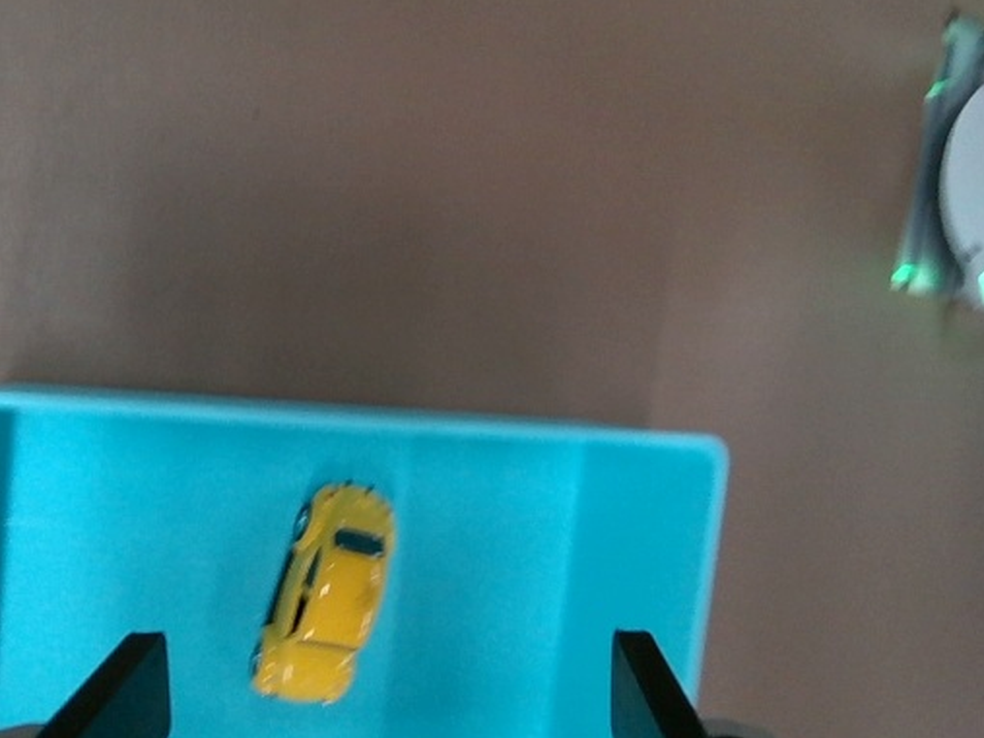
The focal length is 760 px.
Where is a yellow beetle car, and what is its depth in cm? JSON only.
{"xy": [325, 589], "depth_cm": 33.8}
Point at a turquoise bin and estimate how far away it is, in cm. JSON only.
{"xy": [103, 531], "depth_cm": 33.4}
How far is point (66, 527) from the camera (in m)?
0.328
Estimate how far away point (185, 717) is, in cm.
35.6
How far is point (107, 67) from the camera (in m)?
0.321
